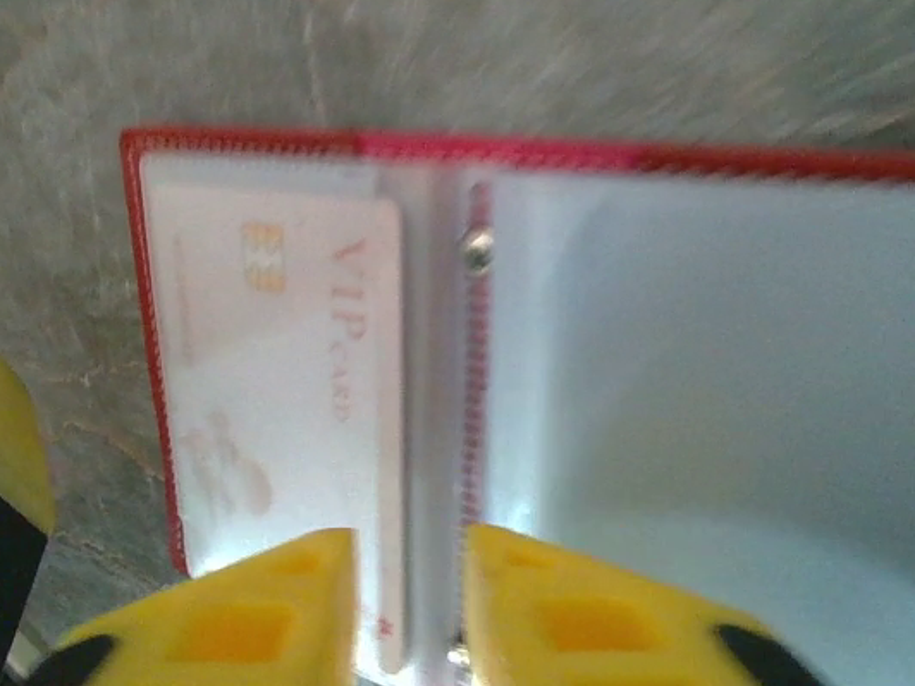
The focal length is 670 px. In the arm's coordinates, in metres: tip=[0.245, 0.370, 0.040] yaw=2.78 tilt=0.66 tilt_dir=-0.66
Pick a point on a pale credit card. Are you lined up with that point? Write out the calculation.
Pale credit card: at (279, 320)
Spot straight below the gripper: (485, 490)
Gap right in the image: about -0.034 m
Gap up in the image: about 0.026 m
Image right, in the arm's axes = (cos(yaw), sin(yaw)) = (cos(2.78), sin(2.78)) = (-0.935, 0.354)
Image up, in the arm's axes = (-sin(yaw), cos(yaw)) = (-0.354, -0.935)
Move = gap right * image right + gap up * image up = -0.034 * (-0.935, 0.354) + 0.026 * (-0.354, -0.935) = (0.023, -0.036) m
Target = tip + move = (0.245, 0.370) + (0.023, -0.036) = (0.268, 0.334) m
Distance to move = sqrt(0.023^2 + (-0.036)^2) = 0.043 m
Lined up (within 0.02 m)? 0.043 >= 0.02, so no
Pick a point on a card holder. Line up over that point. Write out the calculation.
Card holder: at (561, 263)
Spot straight below the gripper: (485, 490)
Gap right in the image: about 0.011 m
Gap up in the image: about 0.039 m
Image right, in the arm's axes = (cos(yaw), sin(yaw)) = (cos(2.78), sin(2.78)) = (-0.935, 0.354)
Image up, in the arm's axes = (-sin(yaw), cos(yaw)) = (-0.354, -0.935)
Move = gap right * image right + gap up * image up = 0.011 * (-0.935, 0.354) + 0.039 * (-0.354, -0.935) = (-0.024, -0.033) m
Target = tip + move = (0.245, 0.370) + (-0.024, -0.033) = (0.221, 0.337) m
Distance to move = sqrt((-0.024)^2 + (-0.033)^2) = 0.041 m
Lined up before the move (within 0.02 m)? 0.041 >= 0.02, so no
